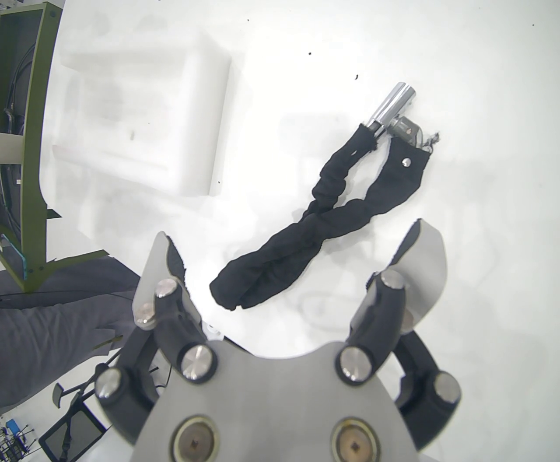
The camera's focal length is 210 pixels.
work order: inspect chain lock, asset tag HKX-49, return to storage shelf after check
100 millimeters — is the lock at 262,268 closer than that to the camera? Answer yes or no.

No

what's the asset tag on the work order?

HKX-49

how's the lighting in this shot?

it's bright, with the white surface looking a bit washed out.

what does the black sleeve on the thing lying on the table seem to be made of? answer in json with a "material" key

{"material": "fabric"}

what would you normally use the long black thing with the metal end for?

locking up a bike

How far is the spot at 449,282 from where the picture was taken in millimeters? Reply in plain English.

183 millimeters from the camera.

